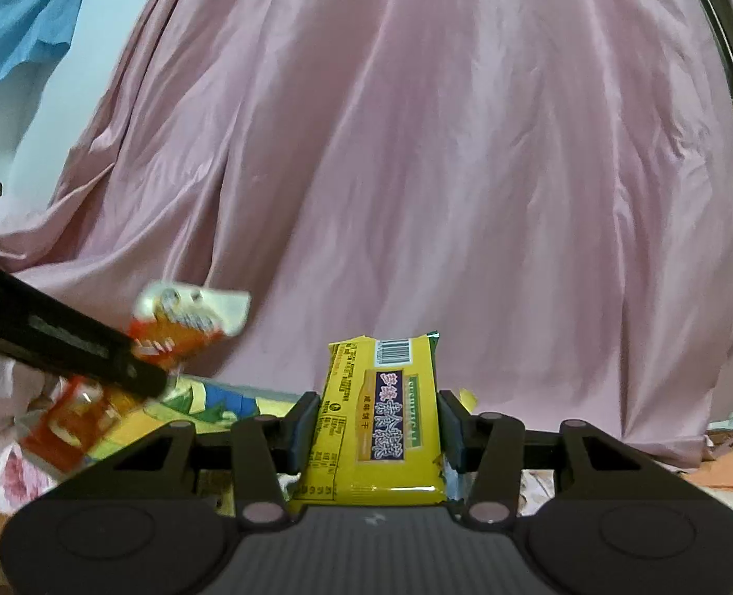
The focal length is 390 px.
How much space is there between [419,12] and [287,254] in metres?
0.420

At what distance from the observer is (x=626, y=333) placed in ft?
1.485

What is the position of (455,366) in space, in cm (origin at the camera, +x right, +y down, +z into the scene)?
(11.2, 8.6, 47.0)

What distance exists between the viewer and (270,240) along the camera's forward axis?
0.531m

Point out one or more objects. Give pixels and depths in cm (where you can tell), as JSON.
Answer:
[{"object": "tofu packet", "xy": [185, 326], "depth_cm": 22.5}, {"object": "blue cloth", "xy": [13, 14]}, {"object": "tray", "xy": [226, 399], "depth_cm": 41.8}]

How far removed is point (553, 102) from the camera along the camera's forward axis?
0.405 metres

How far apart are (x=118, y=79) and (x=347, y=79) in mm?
376

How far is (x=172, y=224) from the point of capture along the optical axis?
434mm

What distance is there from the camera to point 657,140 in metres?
0.395

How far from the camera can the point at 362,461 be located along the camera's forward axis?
109mm

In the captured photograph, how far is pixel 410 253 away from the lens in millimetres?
456

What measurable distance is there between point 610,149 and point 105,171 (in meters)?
0.752

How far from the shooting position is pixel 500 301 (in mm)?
453

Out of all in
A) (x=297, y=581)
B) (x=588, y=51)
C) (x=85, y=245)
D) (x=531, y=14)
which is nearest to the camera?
(x=297, y=581)

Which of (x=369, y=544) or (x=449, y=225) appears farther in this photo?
(x=449, y=225)

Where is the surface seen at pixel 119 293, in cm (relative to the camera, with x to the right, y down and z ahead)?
(-28.9, -0.6, 38.6)

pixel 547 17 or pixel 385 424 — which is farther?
pixel 547 17

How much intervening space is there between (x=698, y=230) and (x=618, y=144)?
18.2 cm
